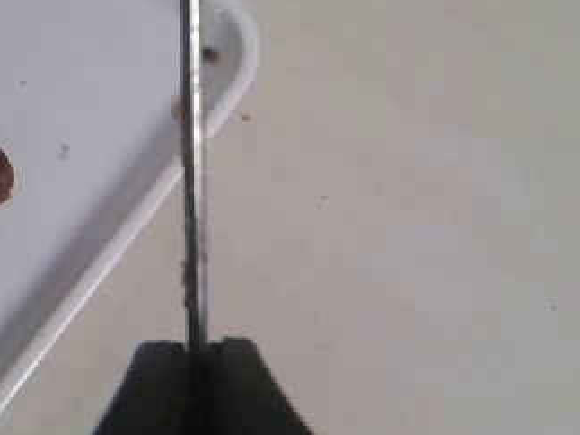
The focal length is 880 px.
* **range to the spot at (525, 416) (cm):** 32.1
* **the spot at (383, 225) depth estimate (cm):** 33.1
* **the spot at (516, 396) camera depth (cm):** 32.2
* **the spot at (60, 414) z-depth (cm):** 29.8
